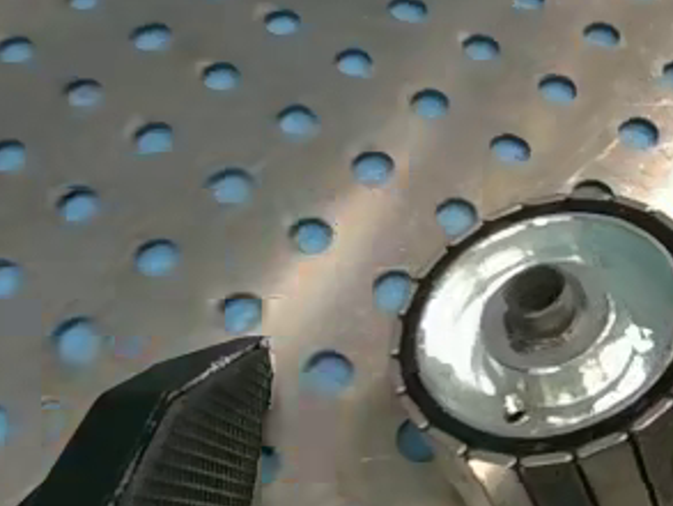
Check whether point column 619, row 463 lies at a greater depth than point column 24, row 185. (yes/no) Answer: no
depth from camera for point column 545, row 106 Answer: 5.6 inches
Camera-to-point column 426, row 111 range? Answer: 5.8 inches
